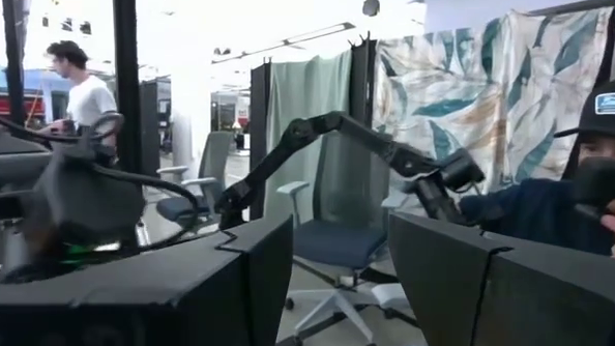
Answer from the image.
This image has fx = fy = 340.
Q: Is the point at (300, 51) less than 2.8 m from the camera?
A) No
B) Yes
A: A
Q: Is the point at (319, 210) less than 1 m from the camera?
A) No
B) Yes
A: A
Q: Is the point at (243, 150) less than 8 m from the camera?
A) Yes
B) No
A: A
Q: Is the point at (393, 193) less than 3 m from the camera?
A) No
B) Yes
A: B
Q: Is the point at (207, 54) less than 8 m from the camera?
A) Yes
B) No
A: A
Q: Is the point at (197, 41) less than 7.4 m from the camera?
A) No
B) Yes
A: B
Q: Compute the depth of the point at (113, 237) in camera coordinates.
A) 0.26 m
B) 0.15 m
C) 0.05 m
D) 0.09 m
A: A
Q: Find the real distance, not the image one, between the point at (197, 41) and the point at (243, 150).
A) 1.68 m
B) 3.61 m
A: A
